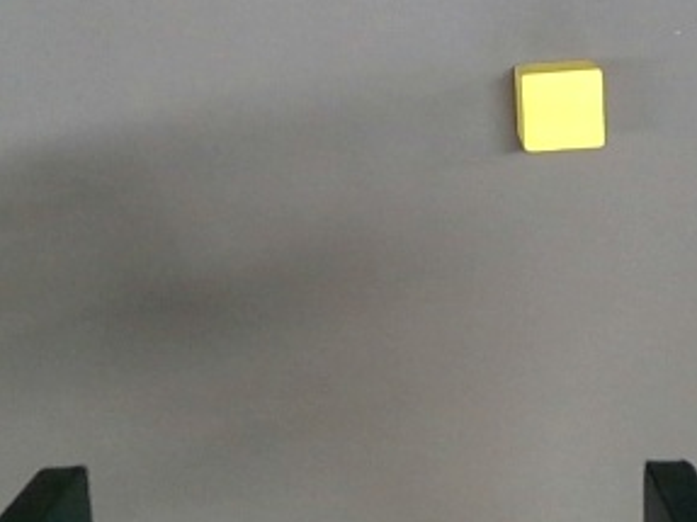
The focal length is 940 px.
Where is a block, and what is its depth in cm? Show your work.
Pixel: (562, 108)
Opposite edges: (513, 106), (605, 106)
Apparent size = 605 - 513 = 92 px
Real size ~ 5.7 cm
Depth = focal length * real size / apparent size = 940 * 5.7 / 92 = 58.2 cm
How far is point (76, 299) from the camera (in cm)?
65.9
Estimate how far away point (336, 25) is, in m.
0.62
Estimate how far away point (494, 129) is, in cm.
63.2
